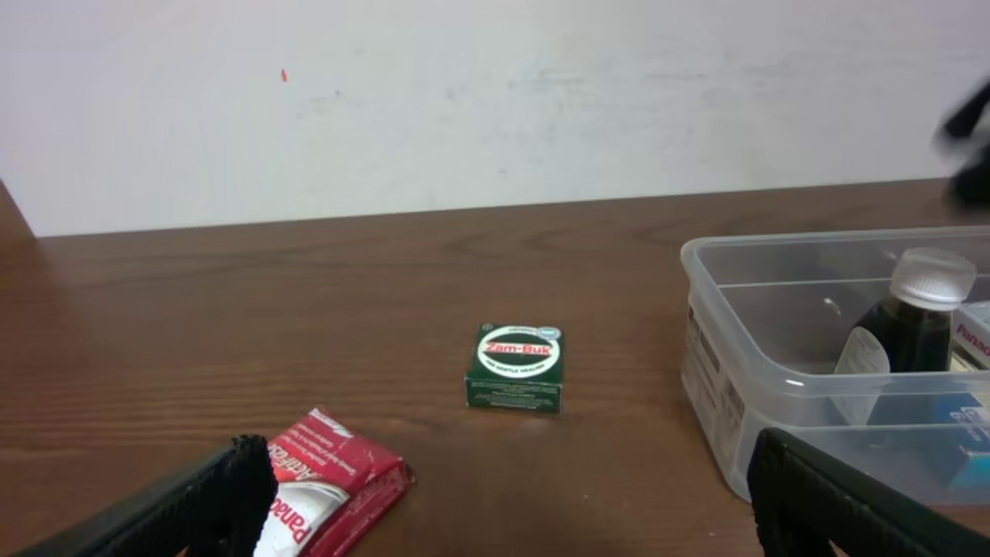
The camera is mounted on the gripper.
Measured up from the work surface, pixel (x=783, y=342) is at 0.018 m.
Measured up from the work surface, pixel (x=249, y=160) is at 0.079 m.
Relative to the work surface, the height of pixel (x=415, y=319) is 0.000 m.
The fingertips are 0.169 m off the work surface.
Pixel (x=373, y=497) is 0.022 m above the work surface.
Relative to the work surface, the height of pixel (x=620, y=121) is 0.094 m.
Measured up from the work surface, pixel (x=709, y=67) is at 0.147 m.
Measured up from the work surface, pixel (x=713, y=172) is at 0.027 m.
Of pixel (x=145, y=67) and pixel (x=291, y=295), pixel (x=145, y=67) is higher.
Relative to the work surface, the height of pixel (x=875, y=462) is 0.048 m.
